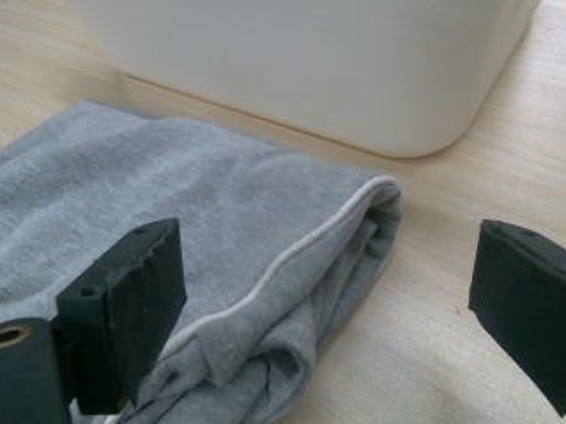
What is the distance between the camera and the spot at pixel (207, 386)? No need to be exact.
The spot at pixel (207, 386) sits about 11 cm away.

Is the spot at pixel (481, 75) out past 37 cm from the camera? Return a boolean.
false

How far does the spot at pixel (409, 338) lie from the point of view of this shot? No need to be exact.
It's 14 cm away.

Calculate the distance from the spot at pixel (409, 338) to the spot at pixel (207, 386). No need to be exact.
My estimate is 7 cm.

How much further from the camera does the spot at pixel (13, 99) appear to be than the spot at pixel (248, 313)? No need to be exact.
18 cm.

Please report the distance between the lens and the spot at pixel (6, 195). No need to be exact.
Estimated at 20 cm.

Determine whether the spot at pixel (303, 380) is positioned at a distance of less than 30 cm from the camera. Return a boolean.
true

